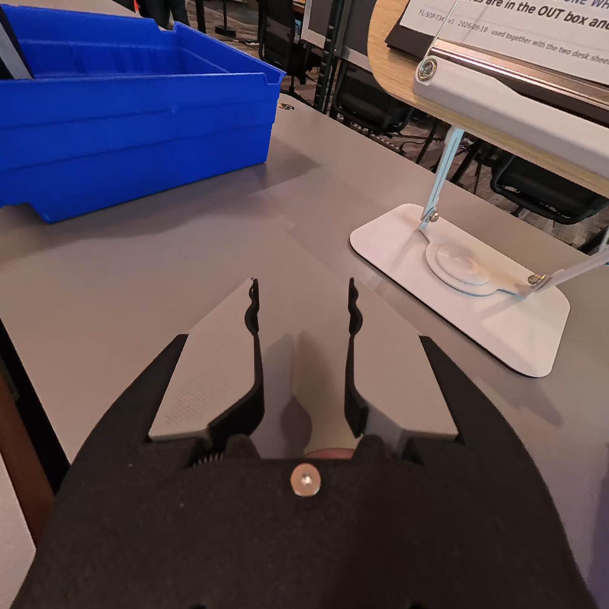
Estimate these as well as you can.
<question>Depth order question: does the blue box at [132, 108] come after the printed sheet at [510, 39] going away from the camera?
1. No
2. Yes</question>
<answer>2</answer>
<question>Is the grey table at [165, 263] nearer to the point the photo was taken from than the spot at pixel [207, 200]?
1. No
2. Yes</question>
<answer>2</answer>
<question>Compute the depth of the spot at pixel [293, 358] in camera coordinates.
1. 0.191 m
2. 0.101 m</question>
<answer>1</answer>
